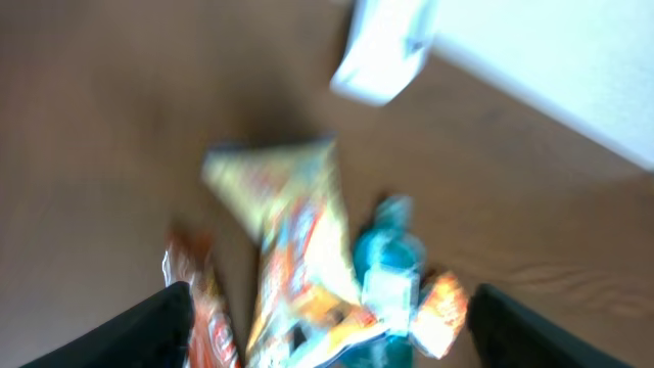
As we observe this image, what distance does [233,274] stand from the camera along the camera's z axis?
301 millimetres

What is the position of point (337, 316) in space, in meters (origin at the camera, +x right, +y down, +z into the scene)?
(0.007, 0.115, 0.288)

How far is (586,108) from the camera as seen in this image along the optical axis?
595mm

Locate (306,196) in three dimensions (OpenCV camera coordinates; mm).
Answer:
(-20, 10, 282)

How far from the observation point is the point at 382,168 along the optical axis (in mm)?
410

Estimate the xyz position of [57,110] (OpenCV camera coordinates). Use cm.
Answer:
(-22.7, -6.2, 27.4)

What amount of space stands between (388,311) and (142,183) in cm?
25.5

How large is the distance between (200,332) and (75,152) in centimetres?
18.0

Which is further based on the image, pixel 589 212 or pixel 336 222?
pixel 589 212

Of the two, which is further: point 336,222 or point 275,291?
point 336,222

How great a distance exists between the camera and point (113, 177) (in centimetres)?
28.0

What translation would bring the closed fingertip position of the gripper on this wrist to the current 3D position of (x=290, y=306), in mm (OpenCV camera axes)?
(-30, 63, 169)

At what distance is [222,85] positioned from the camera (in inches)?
13.59

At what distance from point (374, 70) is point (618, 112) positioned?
0.52m

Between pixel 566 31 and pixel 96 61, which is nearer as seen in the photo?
pixel 96 61

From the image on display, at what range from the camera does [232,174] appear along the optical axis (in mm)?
274

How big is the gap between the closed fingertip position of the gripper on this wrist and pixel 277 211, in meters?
0.18

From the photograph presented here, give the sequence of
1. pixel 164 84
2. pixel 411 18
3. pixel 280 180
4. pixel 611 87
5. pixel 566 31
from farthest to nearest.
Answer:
pixel 611 87, pixel 566 31, pixel 411 18, pixel 164 84, pixel 280 180

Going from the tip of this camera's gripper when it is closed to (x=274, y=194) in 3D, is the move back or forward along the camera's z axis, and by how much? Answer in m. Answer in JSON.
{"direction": "forward", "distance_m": 0.180}

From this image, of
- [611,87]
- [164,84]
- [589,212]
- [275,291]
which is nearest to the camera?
[275,291]

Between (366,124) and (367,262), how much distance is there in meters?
0.18

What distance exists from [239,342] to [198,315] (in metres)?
0.05

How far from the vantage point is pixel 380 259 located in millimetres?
334

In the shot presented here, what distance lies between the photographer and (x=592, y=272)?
54.8 cm

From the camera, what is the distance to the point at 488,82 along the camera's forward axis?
56.2cm

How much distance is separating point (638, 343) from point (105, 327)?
0.78m

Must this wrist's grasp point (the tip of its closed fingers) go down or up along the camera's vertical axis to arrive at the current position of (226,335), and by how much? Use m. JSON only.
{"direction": "down", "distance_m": 0.082}
